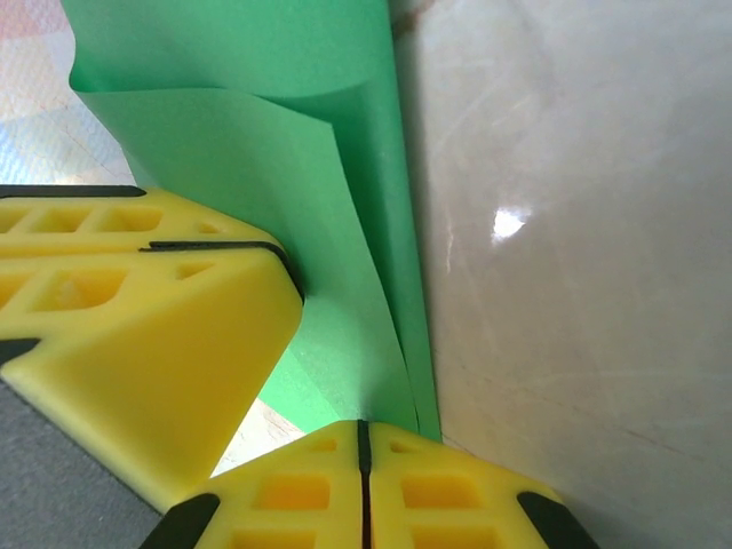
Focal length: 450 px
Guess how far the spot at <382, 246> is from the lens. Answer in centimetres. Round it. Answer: 6
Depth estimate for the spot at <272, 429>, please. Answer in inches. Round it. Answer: 6
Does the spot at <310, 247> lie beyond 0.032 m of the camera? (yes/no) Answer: Yes
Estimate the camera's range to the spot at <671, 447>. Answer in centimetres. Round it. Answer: 5
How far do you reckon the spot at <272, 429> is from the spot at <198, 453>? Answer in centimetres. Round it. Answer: 8
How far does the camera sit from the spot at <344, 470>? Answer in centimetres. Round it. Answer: 7
